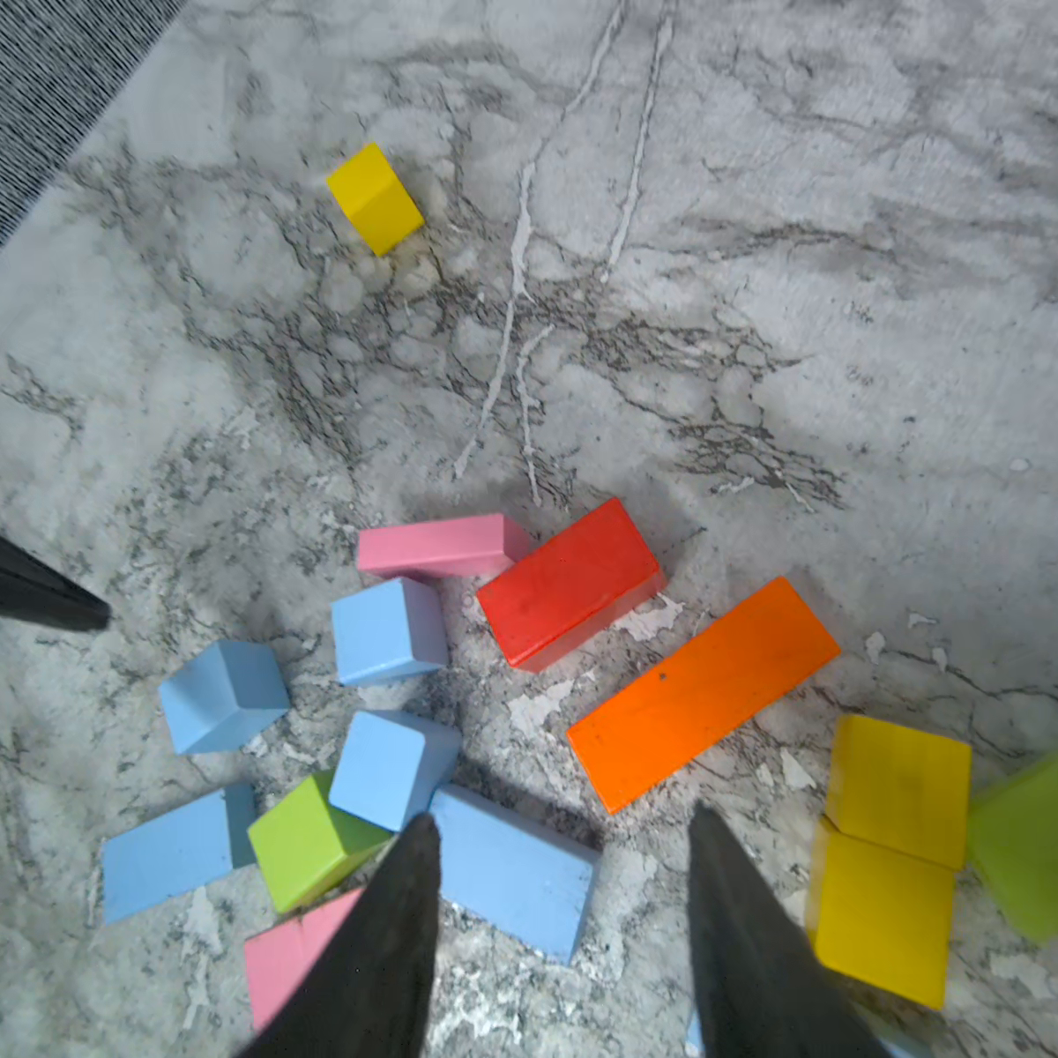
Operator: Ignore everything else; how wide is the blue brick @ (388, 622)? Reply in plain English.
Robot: 1.6 inches, roughly.
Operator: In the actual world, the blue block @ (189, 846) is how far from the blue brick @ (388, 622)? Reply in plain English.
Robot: Just about 4.7 inches.
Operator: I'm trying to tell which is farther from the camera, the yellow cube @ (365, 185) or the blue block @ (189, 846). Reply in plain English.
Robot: The yellow cube is farther.
